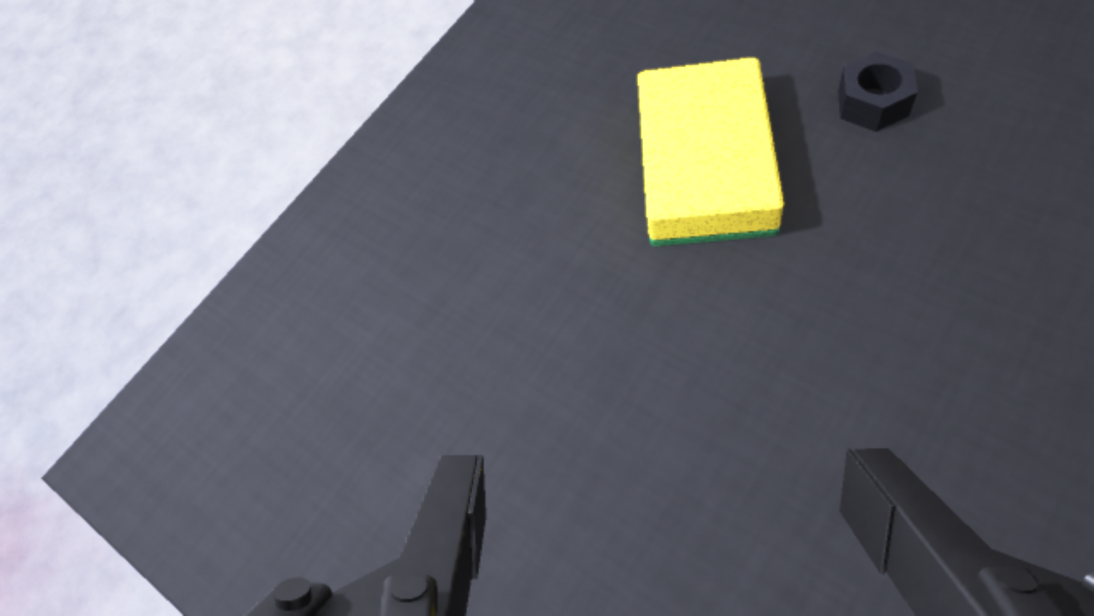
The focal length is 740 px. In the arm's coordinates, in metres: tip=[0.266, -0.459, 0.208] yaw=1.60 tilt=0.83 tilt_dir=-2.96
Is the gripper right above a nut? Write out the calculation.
Nut: at (879, 79)
Where the gripper would land if lowered straight down: below the image
Offset right in the image ≈ 0.146 m
Offset up in the image ≈ 0.296 m
Image right, in the arm's axes = (cos(yaw), sin(yaw)) = (cos(1.60), sin(1.60)) = (-0.029, 1.000)
Image up, in the arm's axes = (-sin(yaw), cos(yaw)) = (-1.000, -0.029)
Move = offset right × image right + offset up × image up = 0.146 × (-0.029, 1.000) + 0.296 × (-1.000, -0.029) = (-0.300, 0.137) m
Goal = tip + move = (0.266, -0.459) + (-0.300, 0.137) = (-0.034, -0.322) m
Distance to move = √((-0.300)² + 0.137²) = 0.330 m
Lined up (within 0.02 m)? 0.330 ≥ 0.02, so no
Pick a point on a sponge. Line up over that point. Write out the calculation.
Sponge: at (708, 154)
Where the gripper would land if lowered straight down: below the image
Offset right in the image ≈ 0.038 m
Offset up in the image ≈ 0.238 m
Image right, in the arm's axes = (cos(yaw), sin(yaw)) = (cos(1.60), sin(1.60)) = (-0.029, 1.000)
Image up, in the arm's axes = (-sin(yaw), cos(yaw)) = (-1.000, -0.029)
Move = offset right × image right + offset up × image up = 0.038 × (-0.029, 1.000) + 0.238 × (-1.000, -0.029) = (-0.239, 0.031) m
Goal = tip + move = (0.266, -0.459) + (-0.239, 0.031) = (0.027, -0.428) m
Distance to move = √((-0.239)² + 0.031²) = 0.241 m
Already lined up (within 0.02 m)? 0.241 ≥ 0.02, so no
